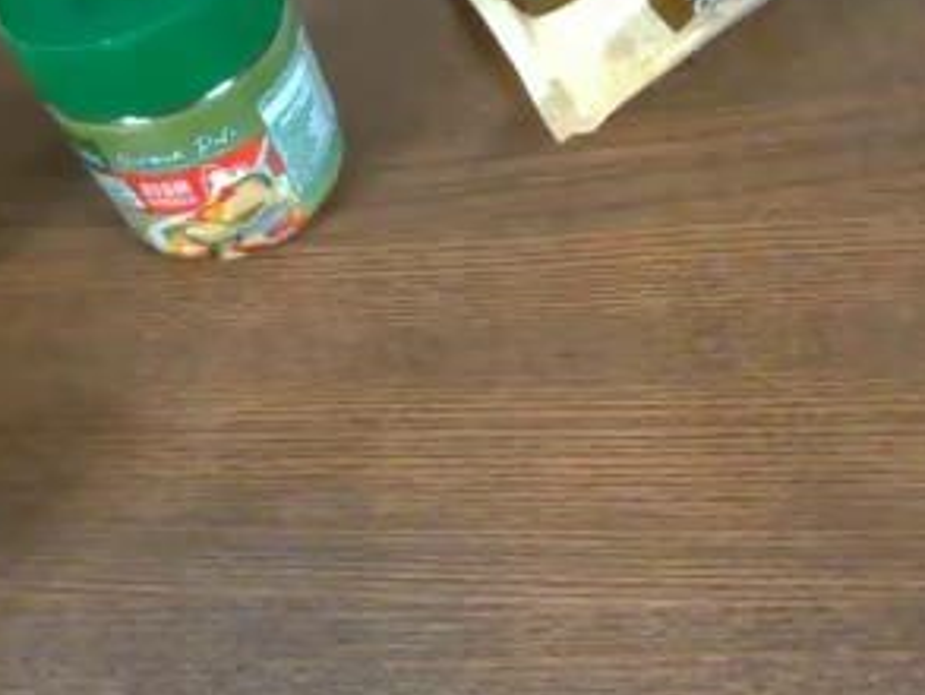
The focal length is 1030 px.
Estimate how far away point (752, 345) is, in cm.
24.0
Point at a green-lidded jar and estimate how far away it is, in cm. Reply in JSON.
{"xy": [140, 7], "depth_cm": 22.8}
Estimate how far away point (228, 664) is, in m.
0.22
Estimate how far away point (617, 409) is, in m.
0.24
